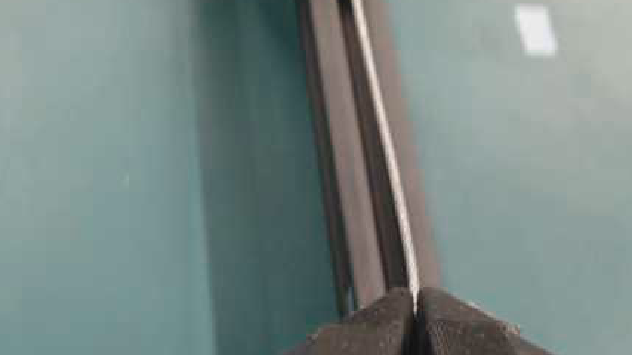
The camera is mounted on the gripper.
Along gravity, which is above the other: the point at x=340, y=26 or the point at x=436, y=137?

point at x=340, y=26

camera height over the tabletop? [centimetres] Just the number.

21.1

